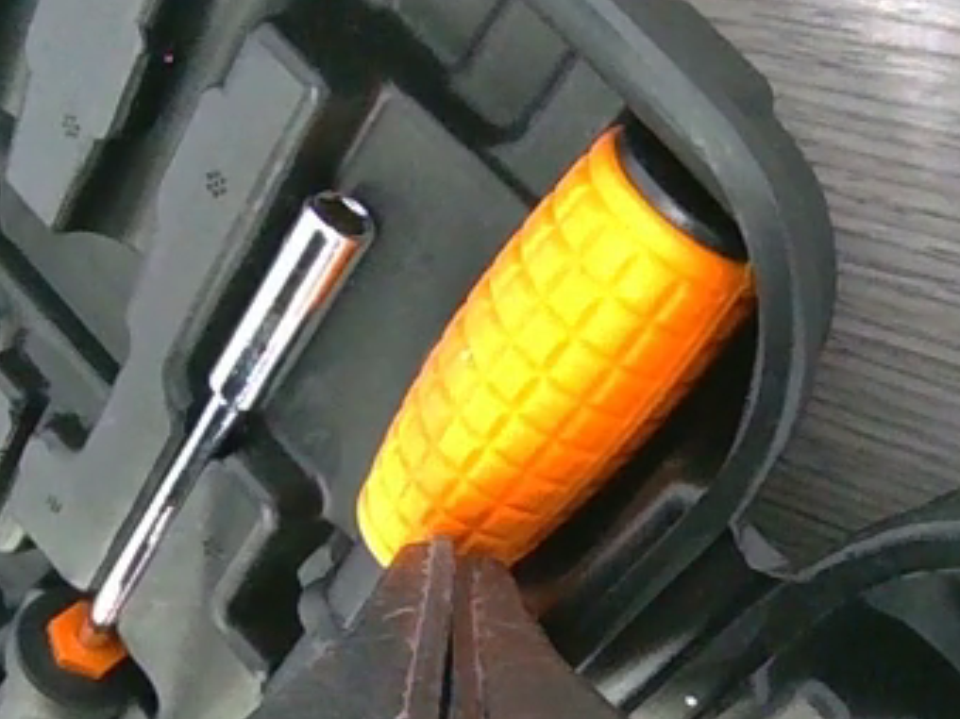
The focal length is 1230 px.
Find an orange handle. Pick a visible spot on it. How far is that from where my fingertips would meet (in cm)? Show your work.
Where the fingertips would meet: at (449, 576), depth: about 14.9 cm
Orange handle: at (553, 366), depth: about 12.2 cm
Forward = object depth - fingertip depth = 12.2 - 14.9 = -2.7 cm
Right of the fingertips: about 1.1 cm
Down from the fingertips: about -2.4 cm
Total distance = sqrt(forward^2 + right^2 + down^2) = sqrt((-2.7)^2 + 1.1^2 + (-2.4)^2) = 3.8 cm
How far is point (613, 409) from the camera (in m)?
0.124
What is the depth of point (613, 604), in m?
0.141
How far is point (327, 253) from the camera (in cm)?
15.3
